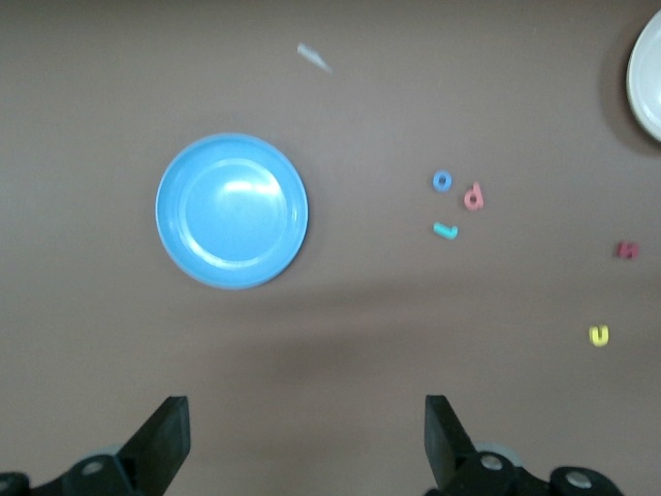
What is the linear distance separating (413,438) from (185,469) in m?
0.334

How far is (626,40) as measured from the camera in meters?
0.533

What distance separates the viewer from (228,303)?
1.821 feet

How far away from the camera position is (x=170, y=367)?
1.842 ft

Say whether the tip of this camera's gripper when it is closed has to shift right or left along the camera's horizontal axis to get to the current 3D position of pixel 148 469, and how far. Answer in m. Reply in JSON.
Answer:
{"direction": "left", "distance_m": 0.045}

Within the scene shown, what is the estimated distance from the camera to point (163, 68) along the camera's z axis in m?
0.523

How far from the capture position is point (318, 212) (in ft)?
1.792

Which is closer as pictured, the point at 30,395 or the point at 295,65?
the point at 295,65

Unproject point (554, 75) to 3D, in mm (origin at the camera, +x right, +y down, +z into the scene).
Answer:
(297, -238, 535)

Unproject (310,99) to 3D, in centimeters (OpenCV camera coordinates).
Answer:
(-3.1, -20.3, 53.2)

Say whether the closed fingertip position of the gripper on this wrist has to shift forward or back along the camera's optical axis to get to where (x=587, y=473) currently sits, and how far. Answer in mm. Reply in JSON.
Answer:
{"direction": "back", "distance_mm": 69}

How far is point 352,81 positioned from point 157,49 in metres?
0.260

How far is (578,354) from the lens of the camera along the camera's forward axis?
22.58 inches

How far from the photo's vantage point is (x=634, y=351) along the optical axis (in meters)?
0.575

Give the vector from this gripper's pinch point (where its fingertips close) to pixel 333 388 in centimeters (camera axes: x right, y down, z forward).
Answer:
(0.9, 13.1, 40.5)

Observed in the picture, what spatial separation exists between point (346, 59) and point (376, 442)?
536mm

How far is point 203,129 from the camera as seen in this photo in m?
0.532

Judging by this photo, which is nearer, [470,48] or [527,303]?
[470,48]

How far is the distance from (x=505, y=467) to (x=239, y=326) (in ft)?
1.615

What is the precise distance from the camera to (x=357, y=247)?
1.812ft

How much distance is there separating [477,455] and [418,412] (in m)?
0.507

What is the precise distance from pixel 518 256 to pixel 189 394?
504 millimetres

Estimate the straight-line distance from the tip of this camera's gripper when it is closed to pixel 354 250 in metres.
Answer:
0.396

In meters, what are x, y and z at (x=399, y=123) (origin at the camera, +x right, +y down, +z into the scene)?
(0.088, -0.173, 0.537)
